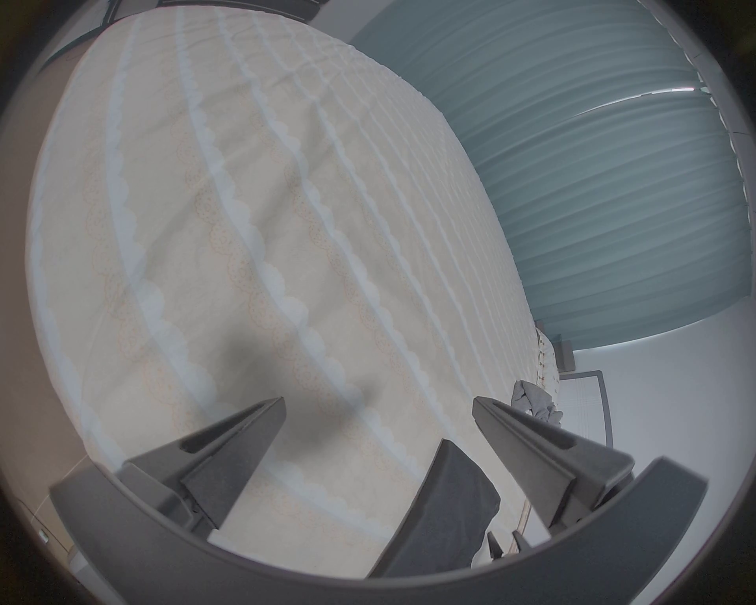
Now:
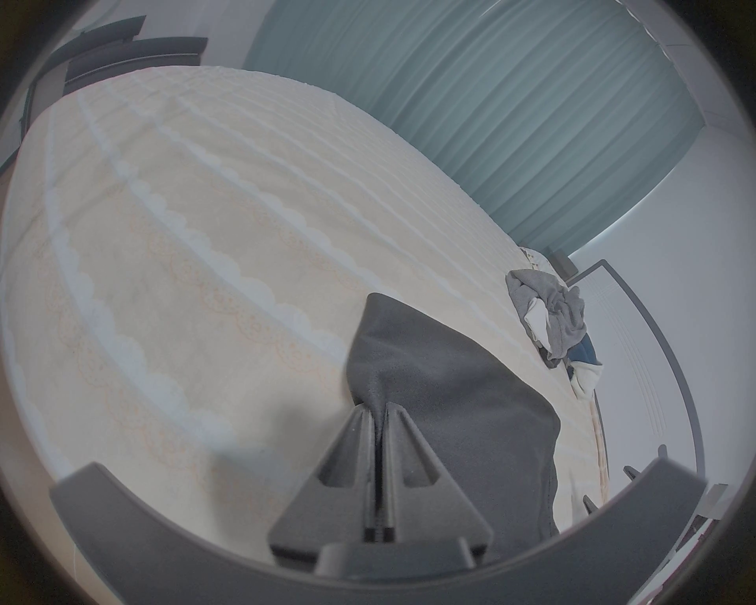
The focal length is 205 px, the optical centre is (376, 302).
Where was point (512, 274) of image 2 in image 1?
[521, 383]
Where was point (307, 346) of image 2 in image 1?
[413, 477]
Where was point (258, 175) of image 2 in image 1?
[406, 322]
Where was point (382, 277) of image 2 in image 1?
[452, 420]
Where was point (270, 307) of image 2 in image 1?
[403, 460]
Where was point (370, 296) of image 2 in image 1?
[444, 439]
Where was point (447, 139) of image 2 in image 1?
[522, 203]
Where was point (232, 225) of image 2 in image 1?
[391, 398]
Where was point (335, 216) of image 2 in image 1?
[442, 368]
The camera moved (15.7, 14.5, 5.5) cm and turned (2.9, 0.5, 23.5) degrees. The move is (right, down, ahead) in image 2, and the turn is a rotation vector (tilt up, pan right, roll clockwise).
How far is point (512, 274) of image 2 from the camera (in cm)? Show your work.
In image 1: (521, 383)
Lens distortion: too large to triangulate
Estimated depth ≈ 45.5 cm
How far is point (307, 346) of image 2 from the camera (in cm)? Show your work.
In image 1: (413, 477)
Lens distortion: too large to triangulate
Estimated depth ≈ 12.0 cm
